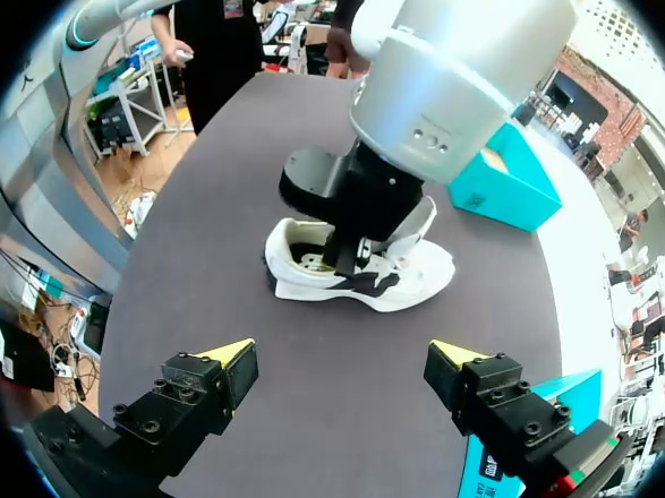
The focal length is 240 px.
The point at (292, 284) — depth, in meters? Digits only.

0.316

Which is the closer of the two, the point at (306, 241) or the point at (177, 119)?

point at (306, 241)

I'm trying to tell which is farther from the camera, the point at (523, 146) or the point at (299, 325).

point at (523, 146)

